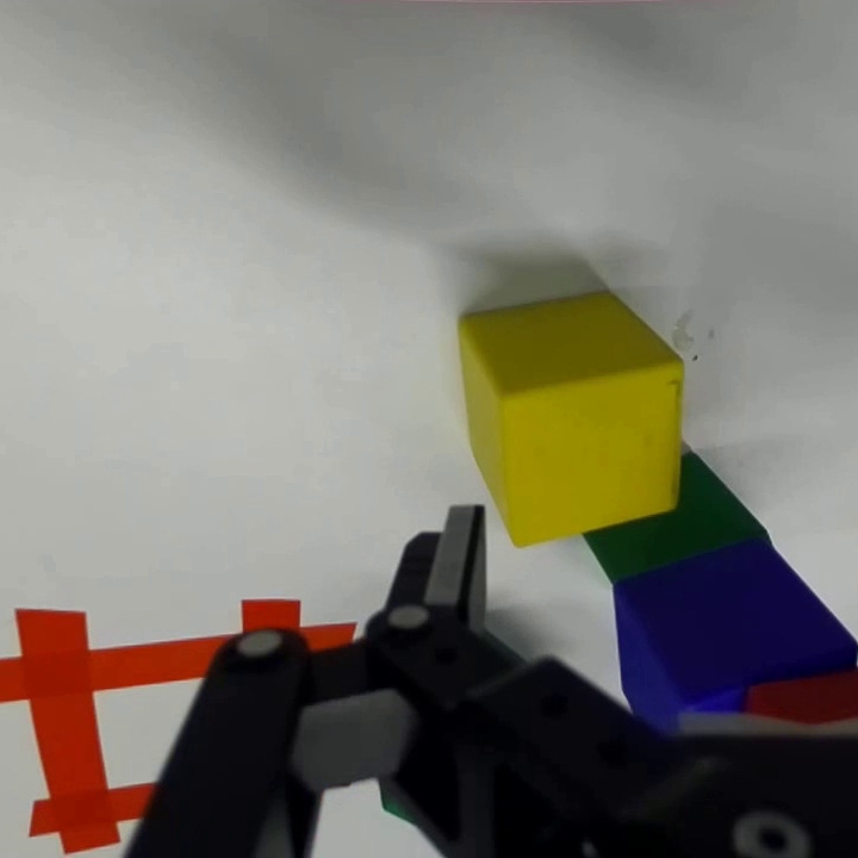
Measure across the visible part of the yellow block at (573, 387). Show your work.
Actual size ≈ 6.7 cm
Endpoints: (559, 300), (597, 528)
Size in the image = sqrt((597 - 559)^2 + (528 - 300)^2) = 231 px
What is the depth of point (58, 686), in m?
0.259
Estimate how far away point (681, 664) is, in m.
0.211
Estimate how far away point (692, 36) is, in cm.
21.9
